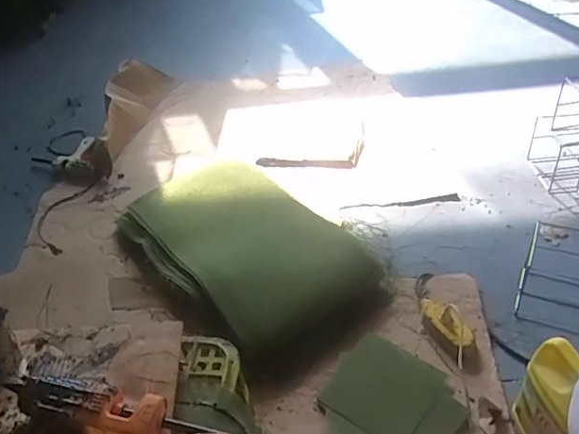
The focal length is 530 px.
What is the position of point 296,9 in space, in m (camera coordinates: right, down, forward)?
(0.029, -0.927, 2.387)

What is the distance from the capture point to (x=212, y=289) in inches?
40.10

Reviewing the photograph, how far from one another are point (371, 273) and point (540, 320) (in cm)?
33.4

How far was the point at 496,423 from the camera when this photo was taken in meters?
0.882

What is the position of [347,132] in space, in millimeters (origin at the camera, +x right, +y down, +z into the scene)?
(167, -245, 1544)

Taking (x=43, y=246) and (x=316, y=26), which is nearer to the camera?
(x=43, y=246)

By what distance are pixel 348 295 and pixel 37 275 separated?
0.720m

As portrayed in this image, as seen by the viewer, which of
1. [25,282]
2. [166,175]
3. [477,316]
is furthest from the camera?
[166,175]

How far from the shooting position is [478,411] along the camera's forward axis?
896 mm

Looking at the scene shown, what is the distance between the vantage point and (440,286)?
1.106 metres

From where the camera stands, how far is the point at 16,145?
171.0cm

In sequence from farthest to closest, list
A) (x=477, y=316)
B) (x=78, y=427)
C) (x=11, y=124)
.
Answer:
(x=11, y=124) > (x=477, y=316) > (x=78, y=427)

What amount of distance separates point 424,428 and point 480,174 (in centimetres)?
71.0

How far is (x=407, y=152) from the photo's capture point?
1514mm

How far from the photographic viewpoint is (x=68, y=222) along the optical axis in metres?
1.368

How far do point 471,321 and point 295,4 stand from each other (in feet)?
6.044

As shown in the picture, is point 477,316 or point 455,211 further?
point 455,211

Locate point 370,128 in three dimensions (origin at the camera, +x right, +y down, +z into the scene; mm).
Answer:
(229, -249, 1507)

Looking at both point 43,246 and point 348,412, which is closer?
point 348,412

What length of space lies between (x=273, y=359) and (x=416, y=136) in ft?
2.717

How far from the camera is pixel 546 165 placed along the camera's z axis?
4.468 ft

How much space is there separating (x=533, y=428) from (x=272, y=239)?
57.6cm

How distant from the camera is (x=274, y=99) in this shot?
180.0 cm
